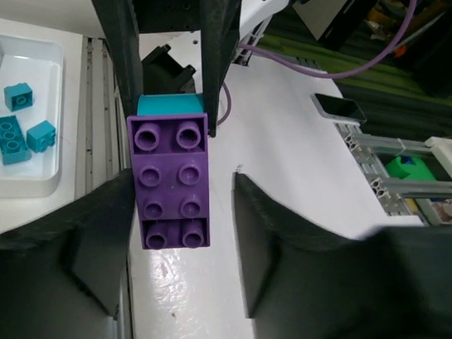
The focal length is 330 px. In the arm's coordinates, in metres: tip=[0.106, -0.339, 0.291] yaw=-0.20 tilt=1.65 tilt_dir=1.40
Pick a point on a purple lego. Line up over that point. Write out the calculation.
Purple lego: at (173, 181)
Where the gripper would land: (182, 179)
Offset right in the picture ≈ -0.006 m
Offset up in the picture ≈ -0.008 m
Picture right, in the arm's axes = (cos(yaw), sin(yaw)) = (cos(-0.20), sin(-0.20)) = (0.980, -0.199)
Picture up, in the arm's axes = (-sin(yaw), cos(yaw)) = (0.199, 0.980)
Move = offset right · picture right + offset up · picture up = -0.006 · (0.980, -0.199) + (-0.008) · (0.199, 0.980) = (-0.007, -0.007) m
Goal = tip + move = (0.106, -0.339) + (-0.007, -0.007) = (0.099, -0.346) m
Length of the move = √((-0.007)² + (-0.007)²) = 0.010 m
Already lined up (within 0.02 m)? 0.010 < 0.02, so yes
